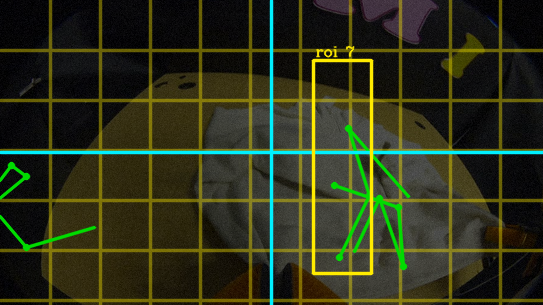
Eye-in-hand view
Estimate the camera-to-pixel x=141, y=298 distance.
12.7 cm
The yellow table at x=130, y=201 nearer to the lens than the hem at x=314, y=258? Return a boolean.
false
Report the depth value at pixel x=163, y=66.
53.1 cm
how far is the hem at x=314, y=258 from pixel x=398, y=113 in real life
69.5 cm
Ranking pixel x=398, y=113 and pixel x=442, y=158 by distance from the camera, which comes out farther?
pixel x=398, y=113
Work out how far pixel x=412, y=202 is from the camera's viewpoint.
26.9 cm
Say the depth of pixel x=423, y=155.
39.6 cm
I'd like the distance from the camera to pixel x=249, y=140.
28.1 cm
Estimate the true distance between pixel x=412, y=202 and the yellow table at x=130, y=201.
46.4 cm
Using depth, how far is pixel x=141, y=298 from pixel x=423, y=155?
64.1 cm
